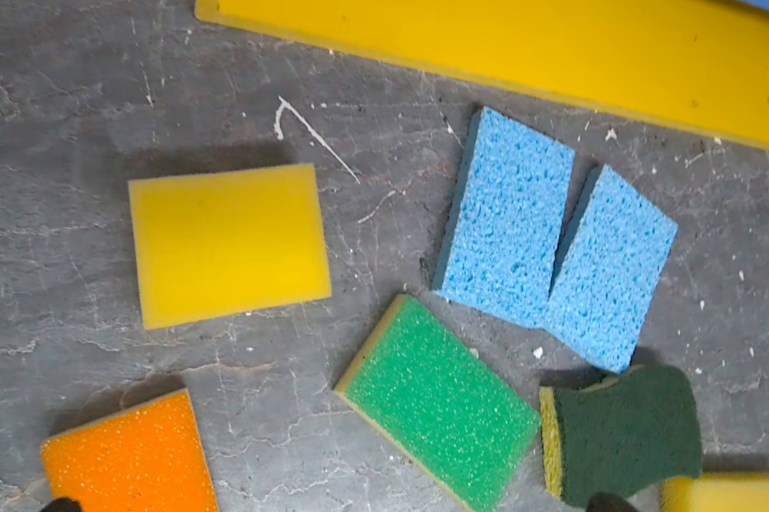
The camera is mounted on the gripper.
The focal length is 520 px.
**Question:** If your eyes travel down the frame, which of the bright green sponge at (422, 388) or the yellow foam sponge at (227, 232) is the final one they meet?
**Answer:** The bright green sponge.

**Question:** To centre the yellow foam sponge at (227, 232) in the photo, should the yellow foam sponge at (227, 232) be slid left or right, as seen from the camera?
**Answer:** Right.

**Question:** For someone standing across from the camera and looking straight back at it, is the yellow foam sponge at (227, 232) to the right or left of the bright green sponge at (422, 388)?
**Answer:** Right.

